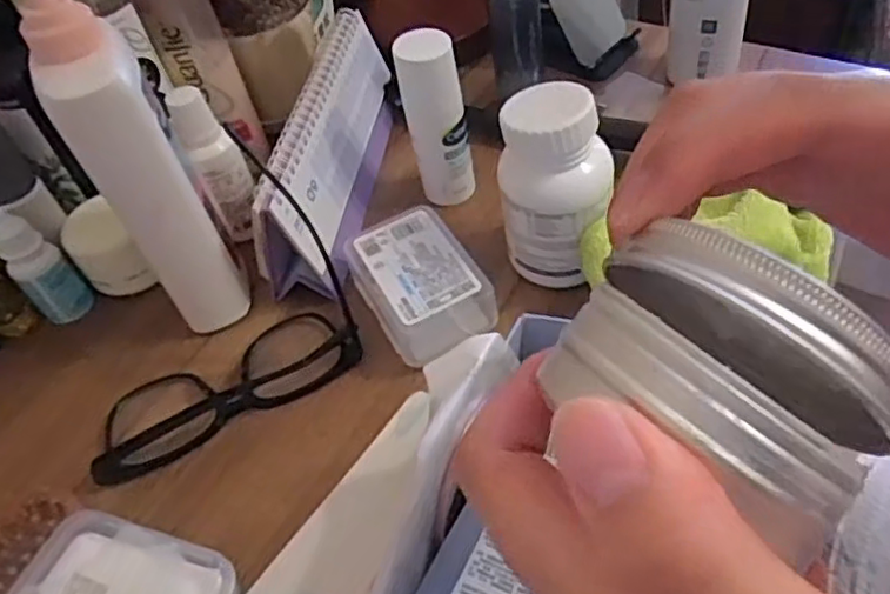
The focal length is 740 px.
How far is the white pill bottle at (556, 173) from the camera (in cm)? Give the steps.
Edges: (555, 82), (555, 290)
Actual span ≈ 11.8 cm
Span in the image = 290 - 82 = 208 px
Depth = focal length * actual span / span in the image = 740 * 11.8 / 208 = 42.0 cm
